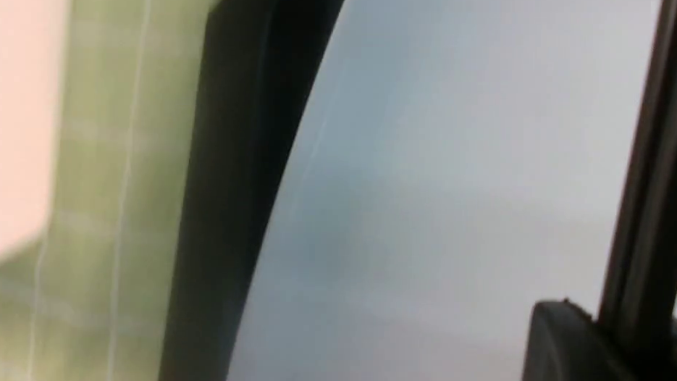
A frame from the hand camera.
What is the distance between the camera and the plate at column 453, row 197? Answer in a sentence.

I'd estimate 252 mm.

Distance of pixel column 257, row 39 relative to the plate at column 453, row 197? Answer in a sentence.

I get 98 mm.

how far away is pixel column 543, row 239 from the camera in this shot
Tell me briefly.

Close to 244 mm.

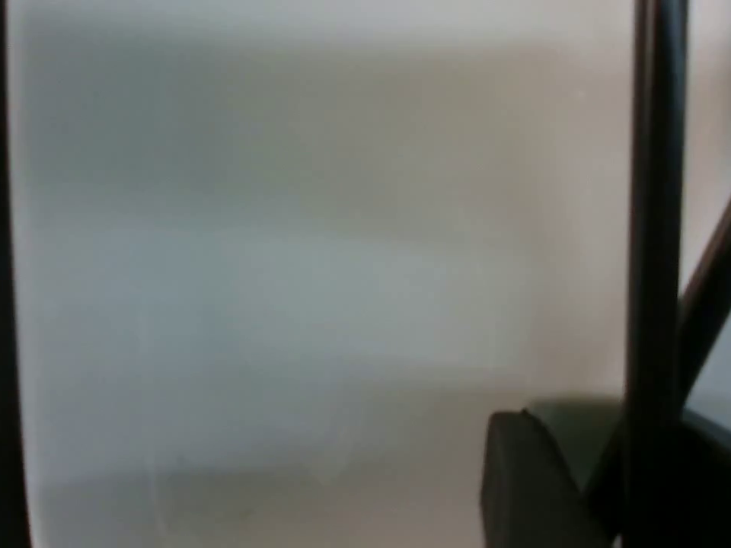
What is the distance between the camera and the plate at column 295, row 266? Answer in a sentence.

I'd estimate 119 mm.

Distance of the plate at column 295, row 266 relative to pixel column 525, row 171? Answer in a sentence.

I get 41 mm.

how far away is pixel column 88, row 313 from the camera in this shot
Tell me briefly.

Close to 128 mm.

